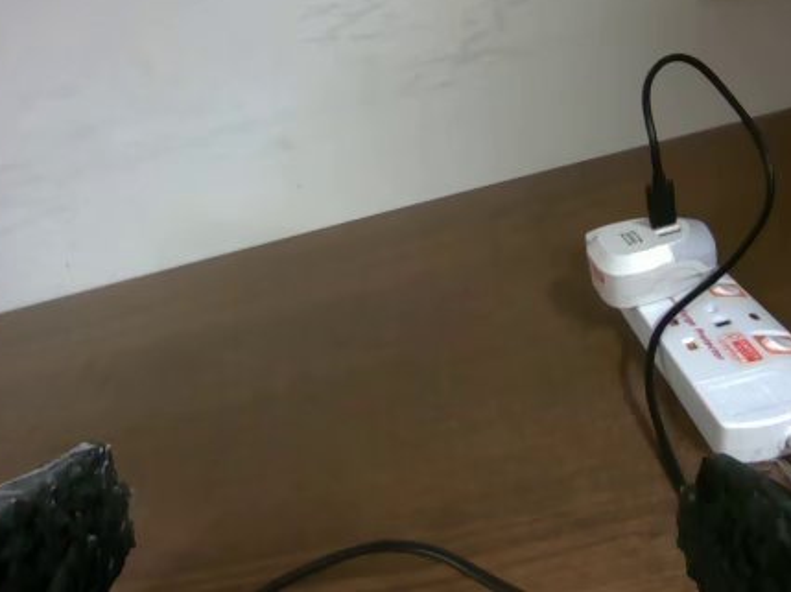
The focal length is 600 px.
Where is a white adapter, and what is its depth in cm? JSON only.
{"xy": [649, 262], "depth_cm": 34.4}
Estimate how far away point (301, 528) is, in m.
0.306
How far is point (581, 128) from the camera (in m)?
0.609
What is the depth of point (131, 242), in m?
0.628
